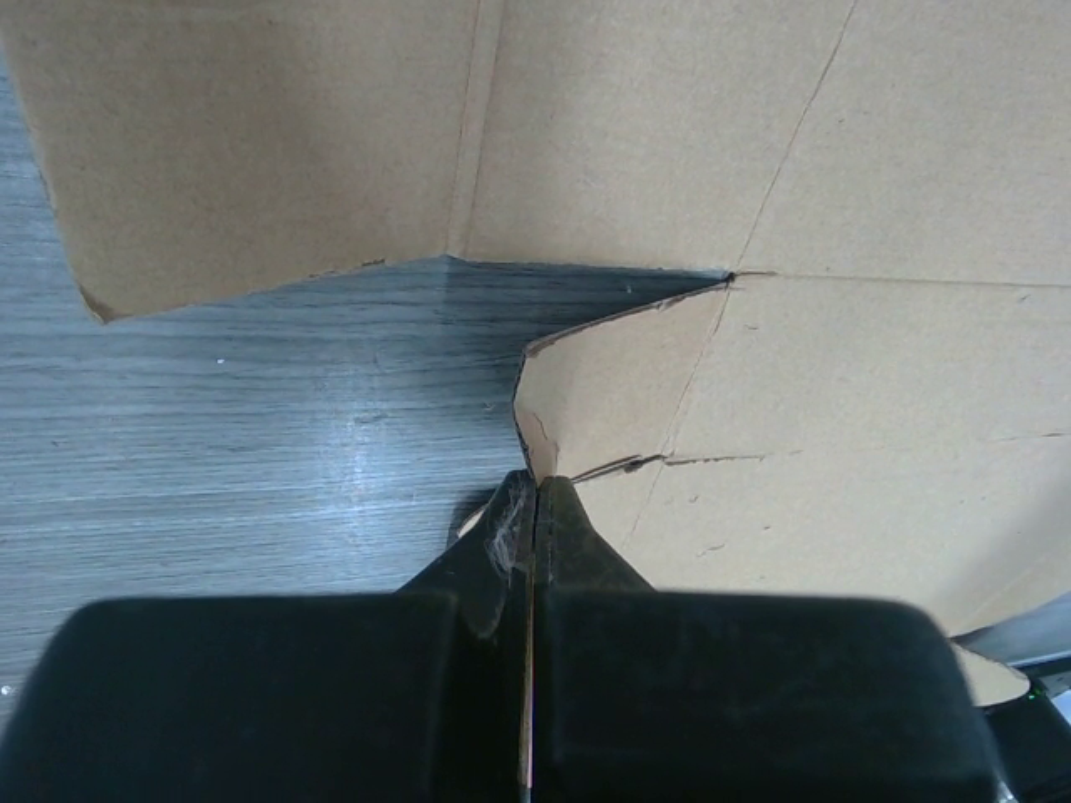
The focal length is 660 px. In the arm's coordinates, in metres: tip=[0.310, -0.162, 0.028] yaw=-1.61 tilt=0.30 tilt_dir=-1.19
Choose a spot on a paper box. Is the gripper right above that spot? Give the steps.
Paper box: pixel (842, 422)
Spot straight below the gripper: (515, 446)
Offset right in the picture ≈ 0.103 m
Offset up in the picture ≈ -0.023 m (measured parallel to the ground, though from here the point appears above the landing spot)
Picture right, in the arm's axes = (cos(yaw), sin(yaw)) = (cos(-1.61), sin(-1.61)) = (-0.039, -0.999)
Picture up, in the arm's axes = (-sin(yaw), cos(yaw)) = (0.999, -0.039)
Move = offset right × picture right + offset up × picture up = 0.103 × (-0.039, -0.999) + (-0.023) × (0.999, -0.039) = (-0.027, -0.102) m
New position = tip + move = (0.310, -0.162) + (-0.027, -0.102) = (0.283, -0.264) m
Distance to move = √((-0.027)² + (-0.102)²) = 0.106 m
Lined up (within 0.02 m)? 0.106 ≥ 0.02, so no
